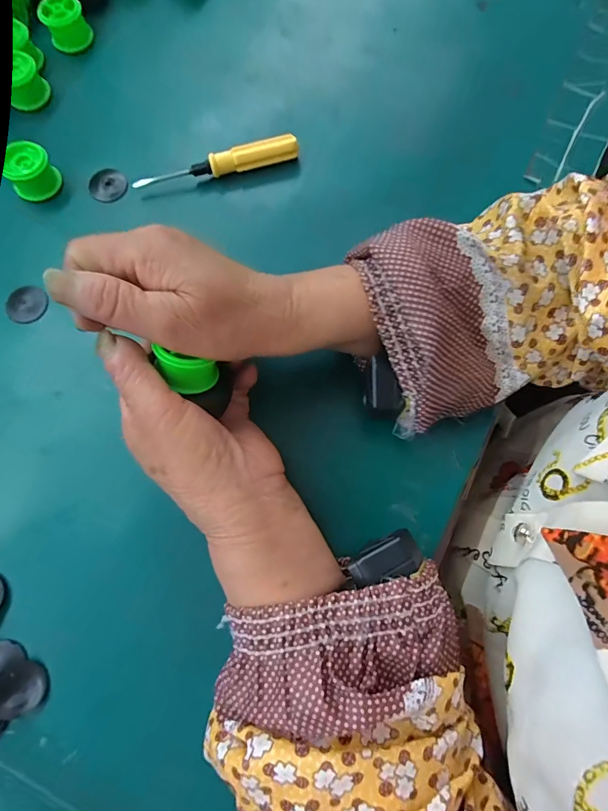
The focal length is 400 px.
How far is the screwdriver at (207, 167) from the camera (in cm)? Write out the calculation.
Edges: (131, 186), (298, 144)
Actual size across the line of sight ≈ 12.9 cm
Size in the image = √((298 - 131)² + (186 - 144)²) = 172 px
Distance = focal length · actual size / size in the image = 400 · 12.9 / 172 = 30.0 cm
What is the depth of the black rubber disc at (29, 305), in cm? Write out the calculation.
Edges: (4, 305), (48, 305)
Actual size across the line of sight ≈ 3.0 cm
Size in the image = 48 - 4 = 44 px
Distance = focal length · actual size / size in the image = 400 · 3.0 / 44 = 27.3 cm
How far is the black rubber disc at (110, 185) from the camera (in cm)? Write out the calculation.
Edges: (88, 186), (128, 186)
Actual size across the line of sight ≈ 3.1 cm
Size in the image = 128 - 88 = 40 px
Distance = focal length · actual size / size in the image = 400 · 3.1 / 40 = 31.0 cm
